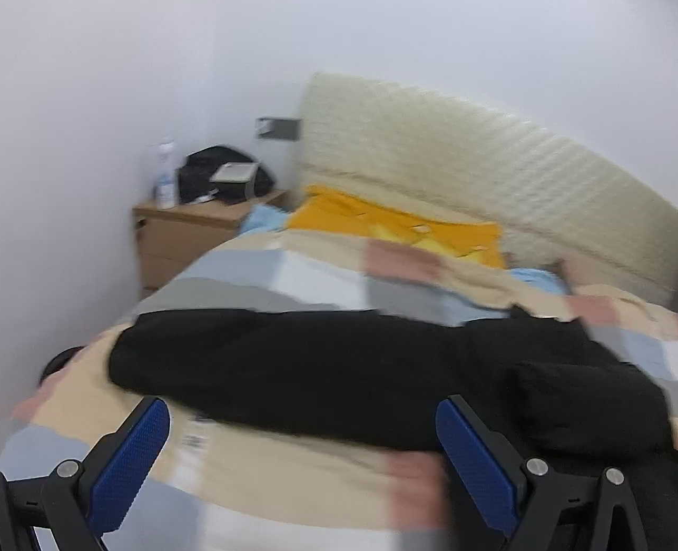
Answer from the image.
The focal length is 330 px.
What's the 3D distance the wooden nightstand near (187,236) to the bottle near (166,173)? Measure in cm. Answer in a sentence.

The real-world distance between the wooden nightstand near (187,236) and the bottle near (166,173) is approximately 21.1 centimetres.

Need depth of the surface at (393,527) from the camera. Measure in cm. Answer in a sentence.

The surface at (393,527) lies at roughly 24.0 centimetres from the camera.

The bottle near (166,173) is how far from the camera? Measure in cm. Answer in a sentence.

The bottle near (166,173) lies at roughly 84.7 centimetres from the camera.

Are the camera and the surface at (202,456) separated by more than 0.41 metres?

Nope.

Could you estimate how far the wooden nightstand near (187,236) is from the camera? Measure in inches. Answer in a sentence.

From where the picture was taken, the wooden nightstand near (187,236) is about 35.3 inches away.

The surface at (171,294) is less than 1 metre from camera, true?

Yep.

